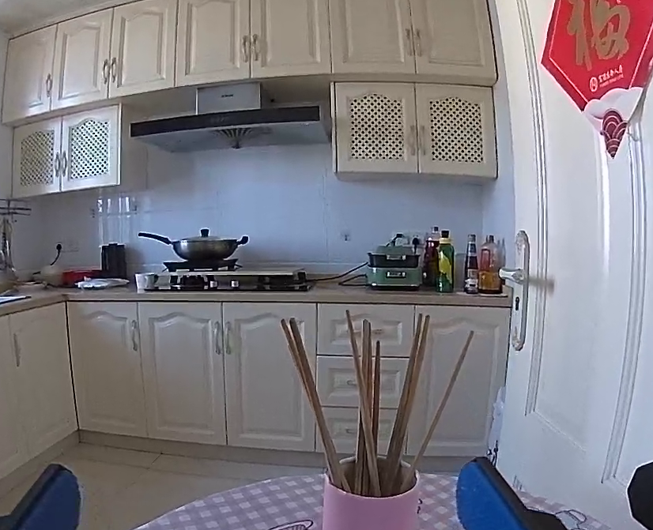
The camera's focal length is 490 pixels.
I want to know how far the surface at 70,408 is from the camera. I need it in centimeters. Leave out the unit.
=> 206.3
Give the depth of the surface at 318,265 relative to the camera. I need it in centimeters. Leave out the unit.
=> 251.5
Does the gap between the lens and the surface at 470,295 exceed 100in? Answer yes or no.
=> No.
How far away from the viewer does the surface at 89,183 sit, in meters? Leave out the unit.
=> 2.331
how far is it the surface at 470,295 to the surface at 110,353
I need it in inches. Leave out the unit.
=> 64.2
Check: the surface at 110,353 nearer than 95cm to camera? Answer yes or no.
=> No.
